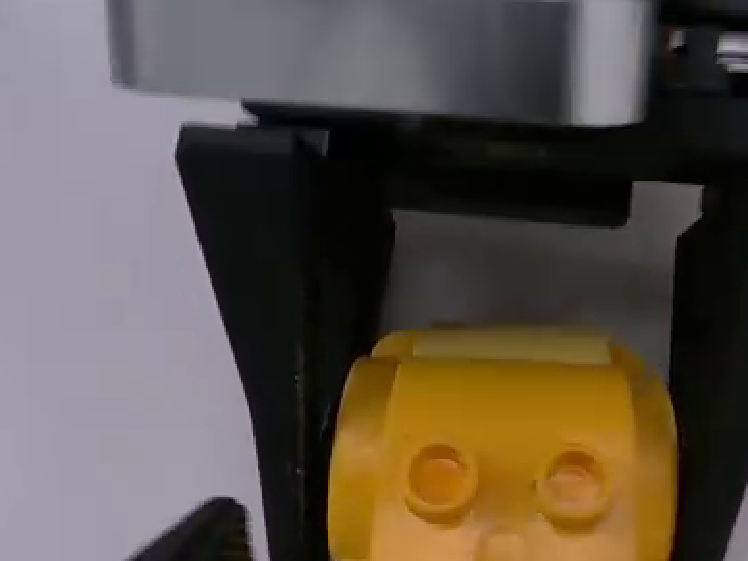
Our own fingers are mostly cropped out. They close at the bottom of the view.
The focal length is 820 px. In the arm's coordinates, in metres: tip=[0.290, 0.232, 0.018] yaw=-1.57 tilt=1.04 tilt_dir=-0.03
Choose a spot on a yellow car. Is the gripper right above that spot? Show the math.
Yellow car: pixel (503, 555)
Spot straight below the gripper: (502, 539)
Gap right in the image ~ 0.000 m
Gap up in the image ~ -0.002 m
Image right, in the arm's axes = (cos(yaw), sin(yaw)) = (cos(-1.57), sin(-1.57)) = (0.001, -1.000)
Image up, in the arm's axes = (-sin(yaw), cos(yaw)) = (1.000, 0.001)
Move = gap right * image right + gap up * image up = 0.000 * (0.001, -1.000) + (-0.002) * (1.000, 0.001) = (-0.002, 0.000) m
New position = tip + move = (0.290, 0.232) + (-0.002, 0.000) = (0.288, 0.232) m
Length of the move = sqrt((-0.002)**2 + 0.000**2) = 0.002 m
Lined up (within 0.02 m)? 0.002 < 0.02, so yes
